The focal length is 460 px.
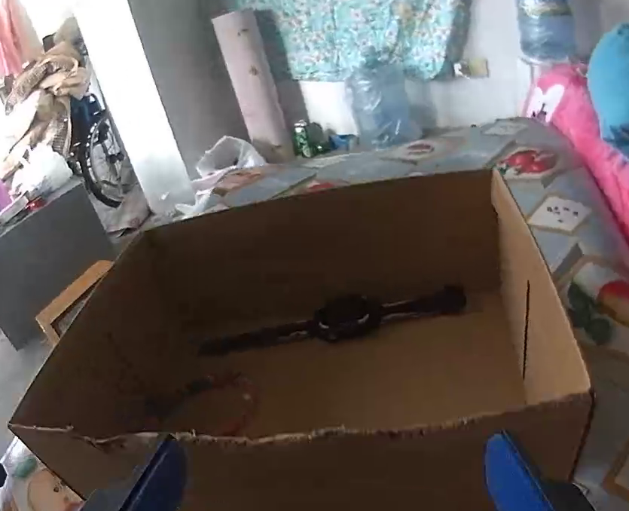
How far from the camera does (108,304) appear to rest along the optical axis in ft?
1.045

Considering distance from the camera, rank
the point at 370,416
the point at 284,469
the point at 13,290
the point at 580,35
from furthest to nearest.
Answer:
the point at 580,35, the point at 13,290, the point at 370,416, the point at 284,469

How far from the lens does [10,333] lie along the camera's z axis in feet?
4.433

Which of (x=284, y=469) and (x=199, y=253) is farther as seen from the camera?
(x=199, y=253)

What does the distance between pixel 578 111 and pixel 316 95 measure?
1689mm

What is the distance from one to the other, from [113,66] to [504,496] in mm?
2020

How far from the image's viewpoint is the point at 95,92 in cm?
200.1

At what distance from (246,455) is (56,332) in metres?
1.200

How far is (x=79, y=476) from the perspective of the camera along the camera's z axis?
221 mm

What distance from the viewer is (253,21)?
1883 millimetres

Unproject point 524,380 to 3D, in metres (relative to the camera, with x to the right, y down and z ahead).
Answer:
(0.137, 0.078, 0.272)

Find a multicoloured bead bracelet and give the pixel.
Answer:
(219,402)

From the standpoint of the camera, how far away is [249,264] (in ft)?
1.270

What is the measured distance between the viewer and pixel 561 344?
17.3 centimetres

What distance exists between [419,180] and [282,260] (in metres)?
0.129

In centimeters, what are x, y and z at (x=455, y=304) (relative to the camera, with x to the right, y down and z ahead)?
(11.1, 3.7, 35.2)

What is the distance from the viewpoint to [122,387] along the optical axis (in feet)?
1.025

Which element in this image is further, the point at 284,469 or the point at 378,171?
the point at 378,171
